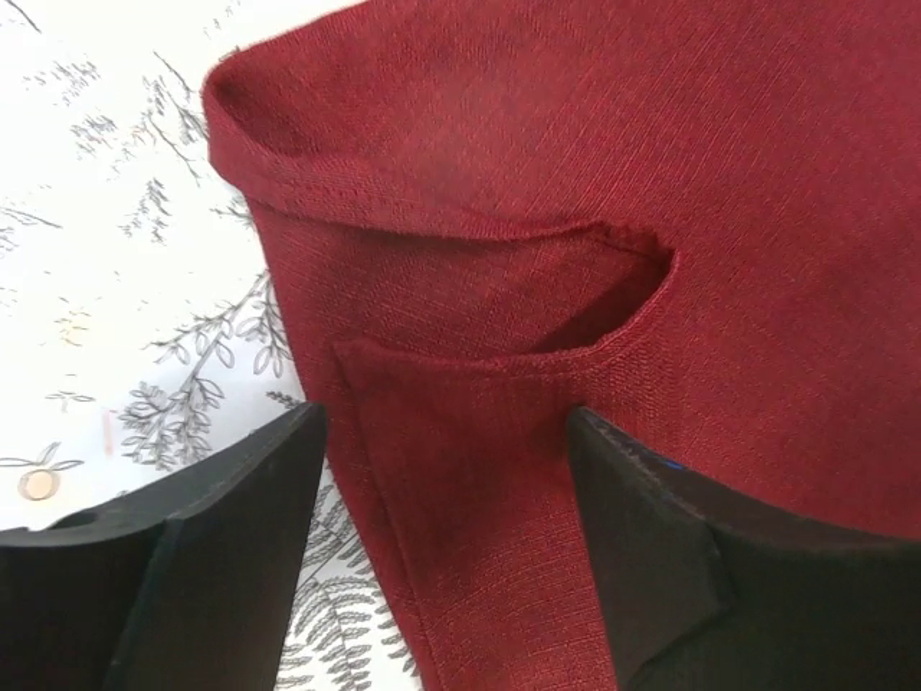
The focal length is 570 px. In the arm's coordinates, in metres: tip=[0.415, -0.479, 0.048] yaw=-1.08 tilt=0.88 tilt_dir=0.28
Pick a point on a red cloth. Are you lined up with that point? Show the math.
Red cloth: at (641, 212)
Going straight down, the gripper lands at: (439, 416)
Gap right in the image ~ 0.067 m
Gap up in the image ~ 0.061 m
Image right, in the arm's axes = (cos(yaw), sin(yaw)) = (cos(-1.08), sin(-1.08)) = (0.471, -0.882)
Image up, in the arm's axes = (-sin(yaw), cos(yaw)) = (0.882, 0.471)
Move = gap right * image right + gap up * image up = 0.067 * (0.471, -0.882) + 0.061 * (0.882, 0.471) = (0.085, -0.030) m
Target = tip + move = (0.415, -0.479) + (0.085, -0.030) = (0.500, -0.509) m
Length of the move = sqrt(0.085**2 + (-0.030)**2) = 0.090 m
Lined up (within 0.02 m)? 0.090 >= 0.02, so no
